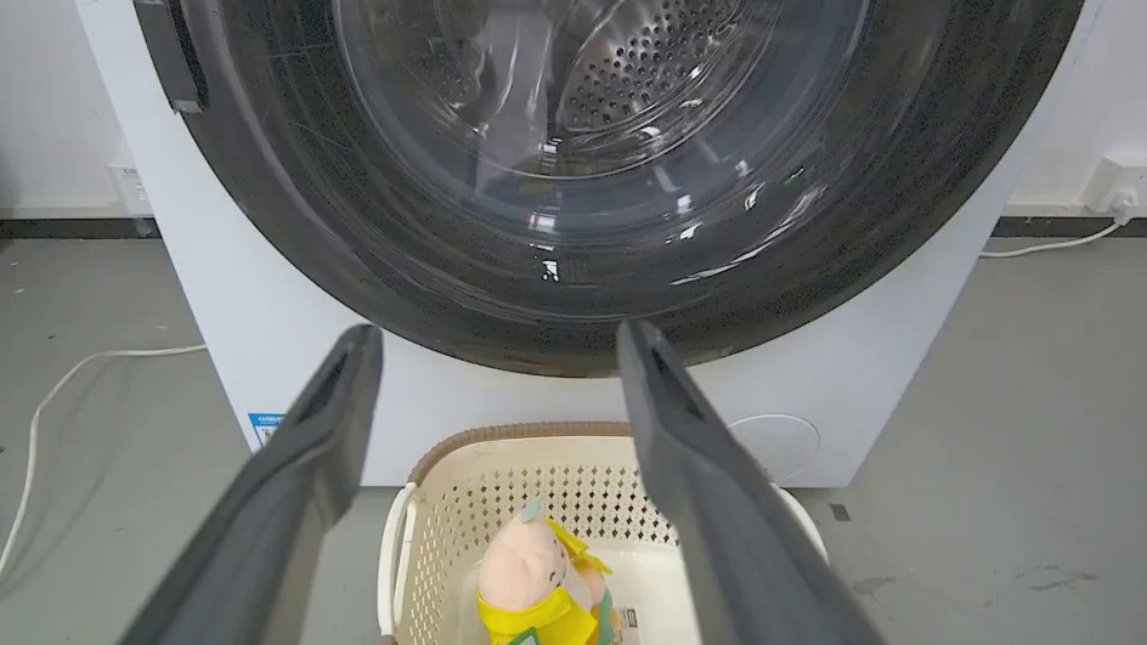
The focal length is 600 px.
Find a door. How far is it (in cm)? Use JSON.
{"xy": [594, 286], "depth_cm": 40.7}
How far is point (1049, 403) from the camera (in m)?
0.734
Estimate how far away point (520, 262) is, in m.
0.412
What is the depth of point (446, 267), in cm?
40.4
